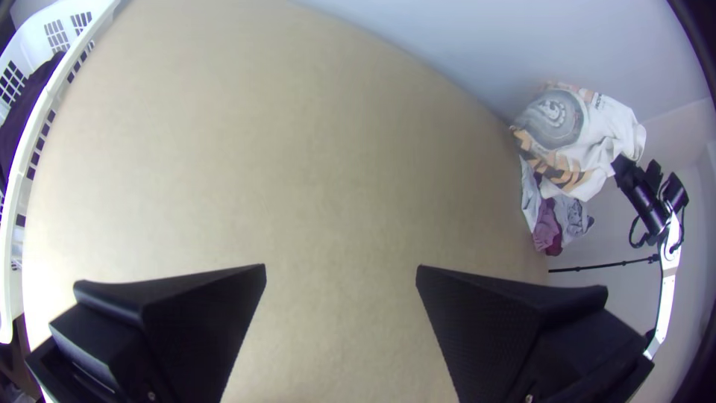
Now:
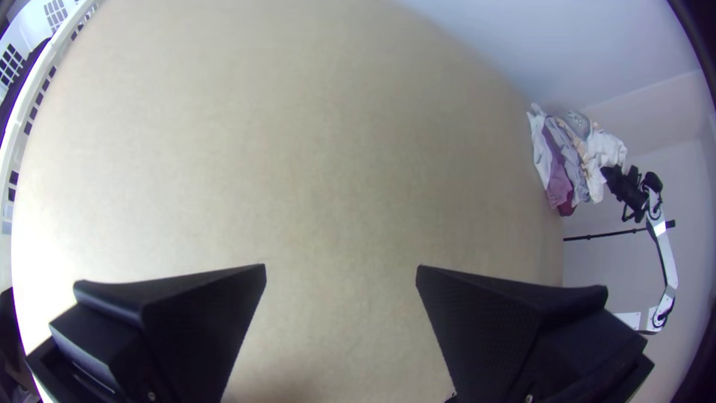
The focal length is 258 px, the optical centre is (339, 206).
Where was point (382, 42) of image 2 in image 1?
[373, 99]
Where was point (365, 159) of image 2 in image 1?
[346, 230]
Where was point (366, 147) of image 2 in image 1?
[348, 218]
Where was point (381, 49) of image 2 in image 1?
[372, 108]
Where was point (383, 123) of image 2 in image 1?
[367, 191]
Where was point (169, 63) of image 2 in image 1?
[163, 128]
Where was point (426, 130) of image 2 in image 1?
[409, 193]
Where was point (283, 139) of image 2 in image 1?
[269, 214]
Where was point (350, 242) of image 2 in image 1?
[327, 306]
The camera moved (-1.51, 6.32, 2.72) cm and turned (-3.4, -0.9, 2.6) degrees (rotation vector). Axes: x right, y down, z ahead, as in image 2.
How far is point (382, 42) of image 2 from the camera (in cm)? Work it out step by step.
In image 1: (373, 99)
Lens distortion: too large to triangulate
Depth ≈ 34.1 cm
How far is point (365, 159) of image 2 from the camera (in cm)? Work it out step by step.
In image 1: (346, 230)
Lens distortion: small
Without the rotation = (346, 230) rotated by (3.4, 0.9, -2.6) degrees = (351, 214)
Parallax in y = 214 − 159 = 55 px
Pixels from centre = 214 − 206 = 8 px
Depth = (focal length × move down − pixels from centre × move ahead) / parallax = (258 × 6.32 − 8 × 2.72) / 55 = (1630.56 − 21.76) / 55 = 1608.8 / 55 = 29.3 cm
